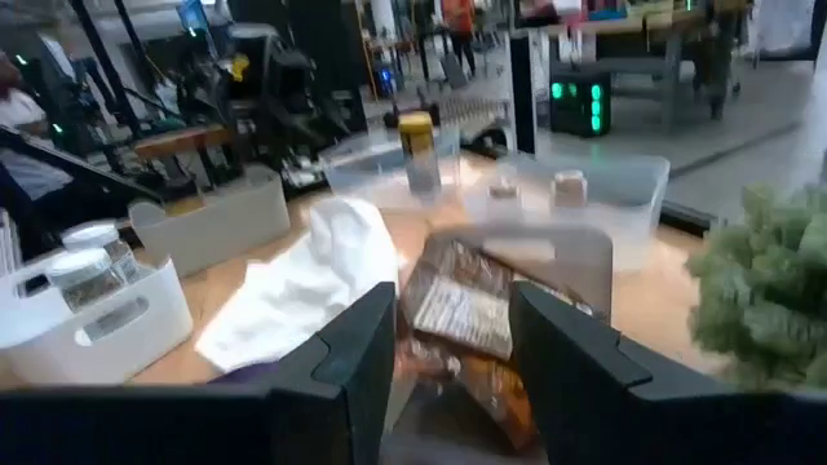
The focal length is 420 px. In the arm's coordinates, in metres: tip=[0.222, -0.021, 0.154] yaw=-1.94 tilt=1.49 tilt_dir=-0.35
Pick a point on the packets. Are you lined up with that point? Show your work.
Packets: pixel (460, 317)
Spot straight below the gripper: below the picture
Error right in the picture ~ -0.001 m
Error up in the picture ~ 0.132 m
Picture right, in the arm's axes = (cos(yaw), sin(yaw)) = (cos(-1.94), sin(-1.94)) = (-0.361, -0.933)
Picture up, in the arm's axes = (-sin(yaw), cos(yaw)) = (0.933, -0.361)
Move = error right * picture right + error up * picture up = -0.001 * (-0.361, -0.933) + 0.132 * (0.933, -0.361) = (0.124, -0.047) m
Target = tip + move = (0.222, -0.021) + (0.124, -0.047) = (0.346, -0.068) m
Distance to move = sqrt(0.124**2 + (-0.047)**2) = 0.133 m
Lined up (within 0.02 m)? 0.133 >= 0.02, so no
